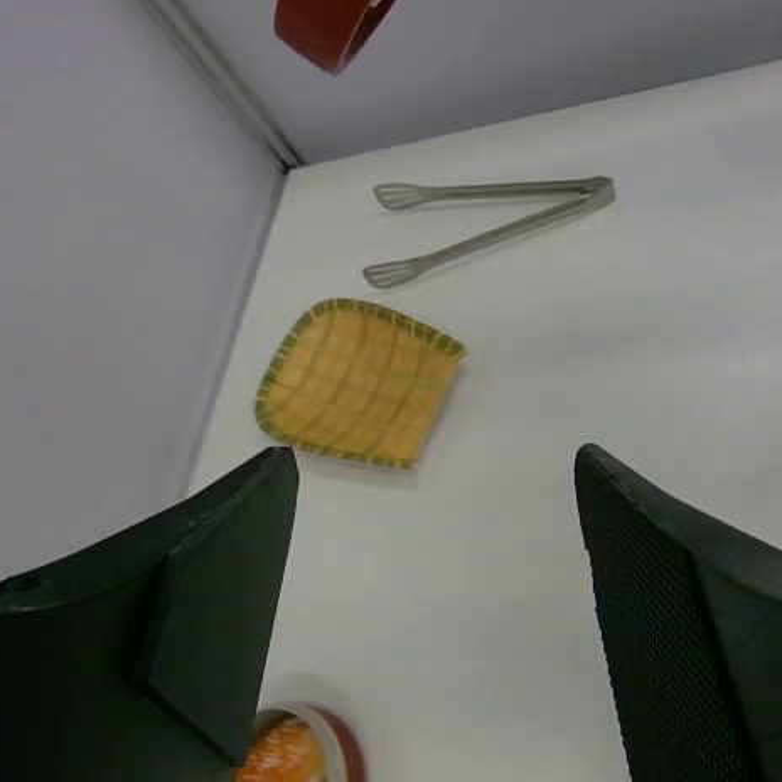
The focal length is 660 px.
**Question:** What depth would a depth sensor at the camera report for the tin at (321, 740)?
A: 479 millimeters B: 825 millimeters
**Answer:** A

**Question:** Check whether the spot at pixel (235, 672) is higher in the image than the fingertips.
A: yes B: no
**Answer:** B

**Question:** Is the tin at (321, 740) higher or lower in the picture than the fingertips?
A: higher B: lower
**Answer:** B

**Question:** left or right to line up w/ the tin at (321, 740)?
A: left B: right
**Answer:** A

